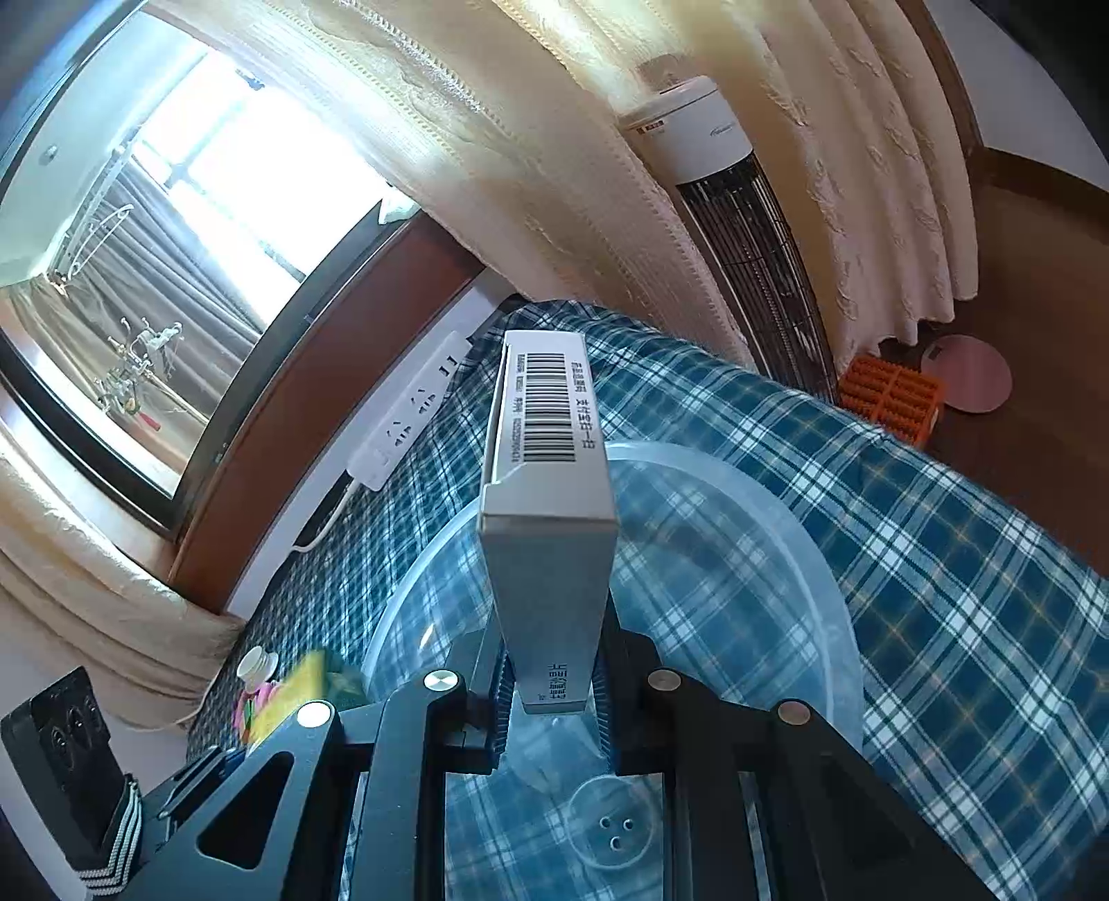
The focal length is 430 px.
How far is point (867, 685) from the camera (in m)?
0.091
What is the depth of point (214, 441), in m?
0.509
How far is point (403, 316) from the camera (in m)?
0.463
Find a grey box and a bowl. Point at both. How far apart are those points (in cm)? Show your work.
Grey box: at (548, 541), depth ≈ 5.9 cm
Bowl: at (798, 527), depth ≈ 10.5 cm
Offset across the image ≈ 6.8 cm
Depth offset = 10.5 - 5.9 = 4.6 cm
Total distance = √(offset across the image² + depth offset²) = √(6.8² + 4.6²) = 8.2 cm
